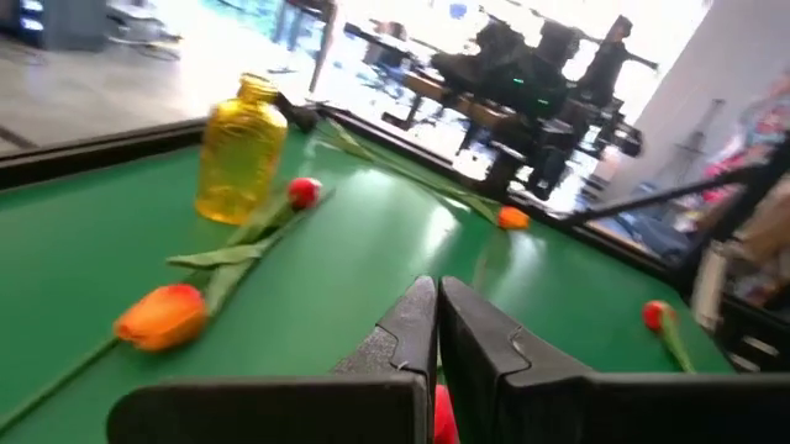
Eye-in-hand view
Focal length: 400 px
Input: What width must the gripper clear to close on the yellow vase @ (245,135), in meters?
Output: 0.064 m.
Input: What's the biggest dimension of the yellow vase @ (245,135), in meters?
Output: 0.132 m.
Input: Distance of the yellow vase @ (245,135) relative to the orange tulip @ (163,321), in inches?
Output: 6.8 in.
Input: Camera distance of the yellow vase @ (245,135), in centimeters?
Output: 33.6 cm.
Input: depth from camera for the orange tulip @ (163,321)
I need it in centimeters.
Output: 22.4 cm.
